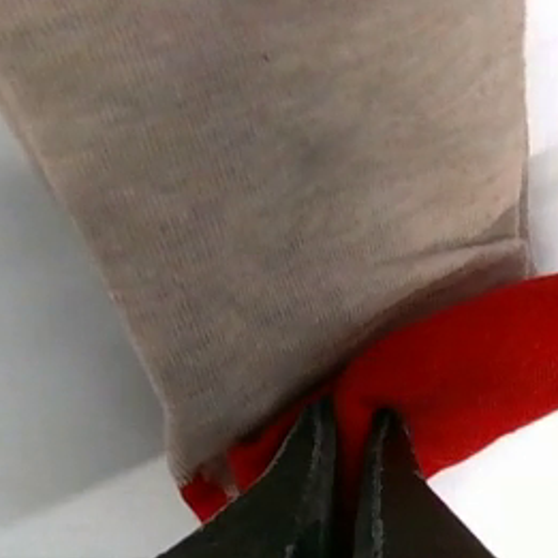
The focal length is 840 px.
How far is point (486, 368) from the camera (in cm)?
14.6
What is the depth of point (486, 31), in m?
0.138
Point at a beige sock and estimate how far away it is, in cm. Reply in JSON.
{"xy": [238, 22], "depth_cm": 11.5}
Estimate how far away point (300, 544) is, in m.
0.087
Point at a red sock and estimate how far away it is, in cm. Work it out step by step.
Location: (475, 370)
Edges: (395, 332), (459, 460)
Size in the image = √((459 - 395)² + (460 - 332)²) = 143 px
Real size ≈ 2.7 cm
Depth = focal length · real size / size in the image = 840 · 2.7 / 143 = 15.9 cm
